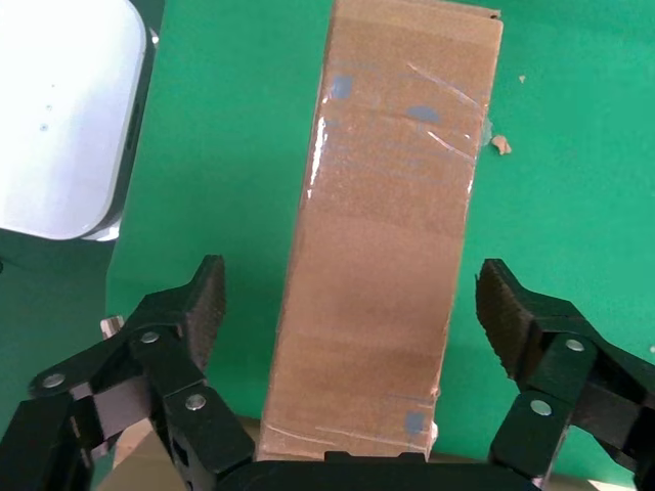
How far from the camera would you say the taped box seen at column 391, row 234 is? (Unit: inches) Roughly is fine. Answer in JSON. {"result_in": 6}
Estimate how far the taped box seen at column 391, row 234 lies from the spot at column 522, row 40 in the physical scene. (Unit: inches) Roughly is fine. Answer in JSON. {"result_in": 10}
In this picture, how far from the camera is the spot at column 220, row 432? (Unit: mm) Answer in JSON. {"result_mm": 77}
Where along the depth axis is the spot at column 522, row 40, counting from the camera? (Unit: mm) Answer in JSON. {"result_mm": 313}
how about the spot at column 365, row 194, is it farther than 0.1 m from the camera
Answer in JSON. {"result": true}
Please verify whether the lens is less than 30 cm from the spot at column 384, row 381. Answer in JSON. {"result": true}
